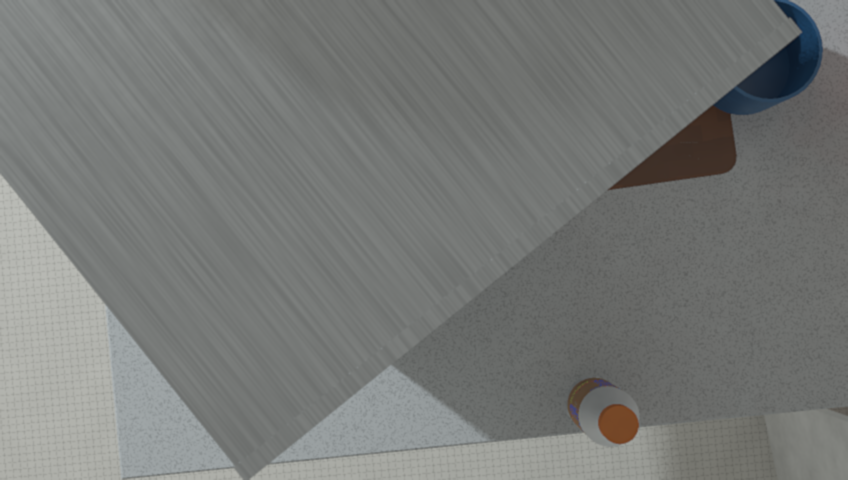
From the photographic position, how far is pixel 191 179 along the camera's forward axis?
35.2 centimetres

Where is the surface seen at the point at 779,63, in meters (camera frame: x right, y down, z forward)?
(0.324, -0.161, 1.007)

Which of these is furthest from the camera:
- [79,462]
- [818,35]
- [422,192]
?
[79,462]

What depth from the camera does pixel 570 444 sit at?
1901mm

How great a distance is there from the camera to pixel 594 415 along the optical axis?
887 millimetres

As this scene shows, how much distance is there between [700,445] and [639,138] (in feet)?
5.407

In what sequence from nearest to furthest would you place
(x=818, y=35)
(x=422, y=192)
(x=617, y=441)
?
(x=422, y=192) < (x=617, y=441) < (x=818, y=35)

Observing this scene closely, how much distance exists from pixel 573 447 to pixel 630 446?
0.098 meters

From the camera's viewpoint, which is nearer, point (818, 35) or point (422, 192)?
point (422, 192)

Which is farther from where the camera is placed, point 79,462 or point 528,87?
point 79,462

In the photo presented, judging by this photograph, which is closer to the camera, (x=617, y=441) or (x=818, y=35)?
(x=617, y=441)

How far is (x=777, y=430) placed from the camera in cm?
184.0

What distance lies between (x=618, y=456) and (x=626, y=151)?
1623 millimetres

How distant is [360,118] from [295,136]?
0.071 ft

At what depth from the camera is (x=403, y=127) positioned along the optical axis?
0.352 meters

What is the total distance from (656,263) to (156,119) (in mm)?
722

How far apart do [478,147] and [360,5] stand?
59mm

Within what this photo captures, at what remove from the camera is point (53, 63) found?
0.352 m

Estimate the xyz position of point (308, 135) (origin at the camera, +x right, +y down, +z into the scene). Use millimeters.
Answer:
(-37, -33, 352)

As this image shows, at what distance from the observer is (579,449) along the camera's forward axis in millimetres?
1901

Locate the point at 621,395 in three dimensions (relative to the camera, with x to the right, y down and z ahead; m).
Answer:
(0.161, 0.126, 0.898)

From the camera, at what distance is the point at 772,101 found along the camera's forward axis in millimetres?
930

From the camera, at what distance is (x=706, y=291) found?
100.7cm
